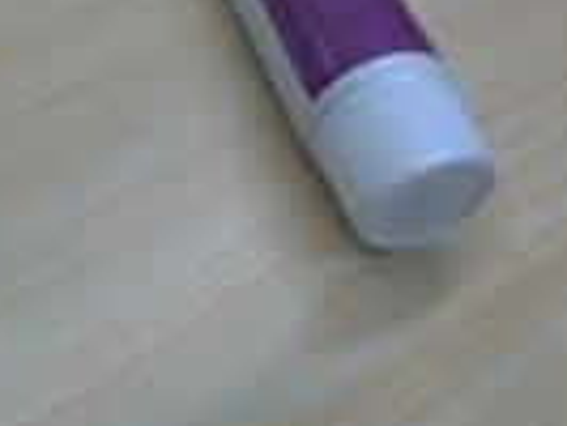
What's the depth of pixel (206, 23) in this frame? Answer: About 19.9 cm.
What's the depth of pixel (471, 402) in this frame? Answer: About 16.4 cm.
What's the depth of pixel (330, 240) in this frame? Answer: About 17.6 cm.
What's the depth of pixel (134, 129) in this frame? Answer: About 17.9 cm.
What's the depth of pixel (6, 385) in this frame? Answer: About 14.6 cm.
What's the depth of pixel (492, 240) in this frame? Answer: About 18.4 cm.
